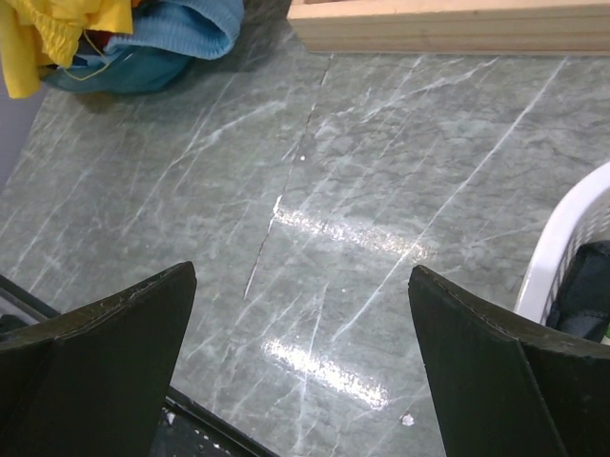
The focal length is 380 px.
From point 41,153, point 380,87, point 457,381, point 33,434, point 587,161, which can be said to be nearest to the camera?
point 33,434

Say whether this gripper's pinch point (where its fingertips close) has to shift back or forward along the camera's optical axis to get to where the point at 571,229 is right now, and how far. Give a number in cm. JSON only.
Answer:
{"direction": "forward", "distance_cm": 3.7}

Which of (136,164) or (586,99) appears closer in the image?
(586,99)

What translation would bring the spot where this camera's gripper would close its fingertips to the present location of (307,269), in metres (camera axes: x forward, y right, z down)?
(0.188, 0.001, 0.021)

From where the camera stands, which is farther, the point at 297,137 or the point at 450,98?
the point at 297,137

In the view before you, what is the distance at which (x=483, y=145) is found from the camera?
300 millimetres

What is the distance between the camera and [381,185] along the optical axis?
1.076 ft

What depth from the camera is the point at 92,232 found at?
0.47 meters

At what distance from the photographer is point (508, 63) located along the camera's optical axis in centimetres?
30.9

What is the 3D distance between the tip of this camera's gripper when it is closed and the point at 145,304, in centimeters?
6.0

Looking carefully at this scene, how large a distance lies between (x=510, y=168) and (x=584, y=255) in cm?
8.5

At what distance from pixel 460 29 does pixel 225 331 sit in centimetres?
33.5

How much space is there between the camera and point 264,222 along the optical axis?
36.9 centimetres

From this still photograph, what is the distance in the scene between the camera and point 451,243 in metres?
0.29

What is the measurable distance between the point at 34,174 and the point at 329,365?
1.769ft

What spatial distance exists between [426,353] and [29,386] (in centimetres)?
10.7

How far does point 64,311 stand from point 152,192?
7.41 inches

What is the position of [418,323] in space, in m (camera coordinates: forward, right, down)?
(0.135, 0.038, 0.035)

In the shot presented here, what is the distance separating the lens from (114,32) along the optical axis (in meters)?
0.36

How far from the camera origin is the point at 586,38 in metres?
0.27

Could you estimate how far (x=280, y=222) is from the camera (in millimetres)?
361

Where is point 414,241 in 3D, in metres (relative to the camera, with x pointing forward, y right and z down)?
(0.304, 0.082, 0.012)

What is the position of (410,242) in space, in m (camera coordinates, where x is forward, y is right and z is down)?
(0.305, 0.080, 0.013)

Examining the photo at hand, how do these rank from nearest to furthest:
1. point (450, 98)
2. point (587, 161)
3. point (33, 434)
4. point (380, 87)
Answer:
1. point (33, 434)
2. point (587, 161)
3. point (450, 98)
4. point (380, 87)

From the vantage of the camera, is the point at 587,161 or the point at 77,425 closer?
the point at 77,425

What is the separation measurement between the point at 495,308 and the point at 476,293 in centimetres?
19.6

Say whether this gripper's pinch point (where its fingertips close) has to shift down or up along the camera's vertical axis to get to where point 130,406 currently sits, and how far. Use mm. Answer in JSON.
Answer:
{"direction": "down", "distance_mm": 29}
